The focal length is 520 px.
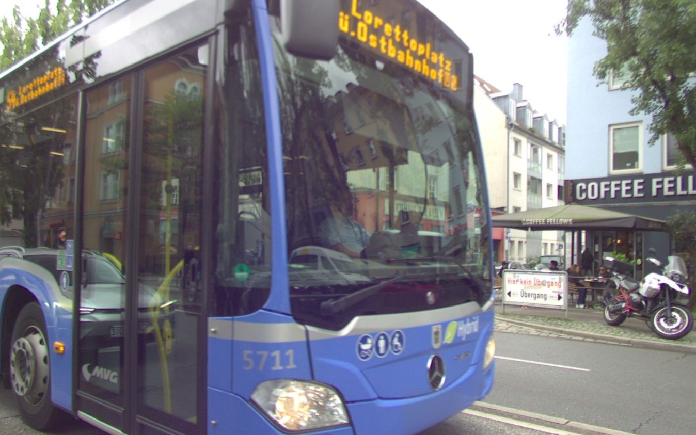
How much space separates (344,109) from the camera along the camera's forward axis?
349 cm

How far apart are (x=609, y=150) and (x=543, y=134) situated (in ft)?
103

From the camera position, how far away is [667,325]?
9262 mm

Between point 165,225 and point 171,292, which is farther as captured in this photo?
point 171,292

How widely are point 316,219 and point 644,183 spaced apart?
60.0ft

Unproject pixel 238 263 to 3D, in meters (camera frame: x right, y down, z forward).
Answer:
(-0.53, 0.21, 2.43)

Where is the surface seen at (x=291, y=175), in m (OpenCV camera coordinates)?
(-0.57, -0.41, 5.10)

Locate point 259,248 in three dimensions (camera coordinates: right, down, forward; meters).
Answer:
(-0.42, 0.14, 2.42)

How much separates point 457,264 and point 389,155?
3.33 feet

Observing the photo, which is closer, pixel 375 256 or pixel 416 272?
pixel 375 256

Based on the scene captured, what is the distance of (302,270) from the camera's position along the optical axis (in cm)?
275

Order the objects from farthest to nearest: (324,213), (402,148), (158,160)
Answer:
(324,213), (402,148), (158,160)

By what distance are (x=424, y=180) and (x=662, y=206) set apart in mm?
17882

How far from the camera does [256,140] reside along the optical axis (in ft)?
7.92

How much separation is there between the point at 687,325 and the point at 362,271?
8480 millimetres

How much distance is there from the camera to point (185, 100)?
2.68 meters

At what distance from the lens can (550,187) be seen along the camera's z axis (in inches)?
2014

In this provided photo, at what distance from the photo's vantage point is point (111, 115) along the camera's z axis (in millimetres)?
2937

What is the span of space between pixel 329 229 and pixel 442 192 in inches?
42.9

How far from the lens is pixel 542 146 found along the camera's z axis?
4895 cm

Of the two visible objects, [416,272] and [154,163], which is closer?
[154,163]

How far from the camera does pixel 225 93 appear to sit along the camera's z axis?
2.49 meters

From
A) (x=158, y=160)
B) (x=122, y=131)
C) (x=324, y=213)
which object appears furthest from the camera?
(x=122, y=131)
